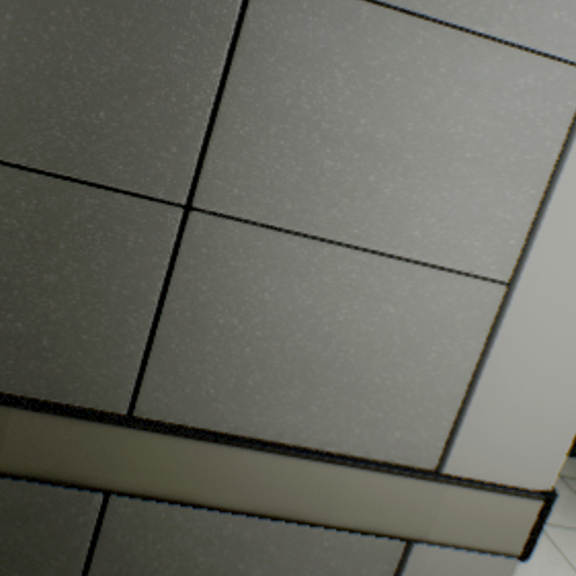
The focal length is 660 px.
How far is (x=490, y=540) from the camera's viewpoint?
174cm

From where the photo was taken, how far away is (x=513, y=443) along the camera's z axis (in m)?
1.68

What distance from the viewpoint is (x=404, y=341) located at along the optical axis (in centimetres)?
154

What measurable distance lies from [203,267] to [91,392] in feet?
1.20

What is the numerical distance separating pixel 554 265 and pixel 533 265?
0.16 feet

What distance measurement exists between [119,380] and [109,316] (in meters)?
0.15

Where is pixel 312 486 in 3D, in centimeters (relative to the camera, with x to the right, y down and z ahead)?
(4, 43, 157)

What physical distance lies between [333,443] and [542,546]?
2621 millimetres

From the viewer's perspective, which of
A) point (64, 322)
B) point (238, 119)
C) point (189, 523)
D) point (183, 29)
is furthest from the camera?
point (189, 523)

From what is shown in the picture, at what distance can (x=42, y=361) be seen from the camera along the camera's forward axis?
4.47ft

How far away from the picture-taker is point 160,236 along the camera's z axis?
132cm

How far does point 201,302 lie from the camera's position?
1.39 meters

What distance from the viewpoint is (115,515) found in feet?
5.07

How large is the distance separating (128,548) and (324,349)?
0.65 metres

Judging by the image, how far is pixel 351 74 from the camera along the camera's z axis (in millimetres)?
1276

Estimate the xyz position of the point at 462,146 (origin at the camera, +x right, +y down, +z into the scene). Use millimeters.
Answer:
(357, -303, 1388)

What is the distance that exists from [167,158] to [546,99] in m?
0.80

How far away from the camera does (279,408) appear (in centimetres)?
153

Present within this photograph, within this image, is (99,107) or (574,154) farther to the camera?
(574,154)

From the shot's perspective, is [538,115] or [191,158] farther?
[538,115]

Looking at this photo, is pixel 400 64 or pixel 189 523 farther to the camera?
pixel 189 523

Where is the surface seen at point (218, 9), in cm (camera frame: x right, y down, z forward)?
(-13, -53, 117)

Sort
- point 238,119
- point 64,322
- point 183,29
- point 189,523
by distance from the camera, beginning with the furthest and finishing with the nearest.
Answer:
point 189,523 > point 64,322 > point 238,119 > point 183,29
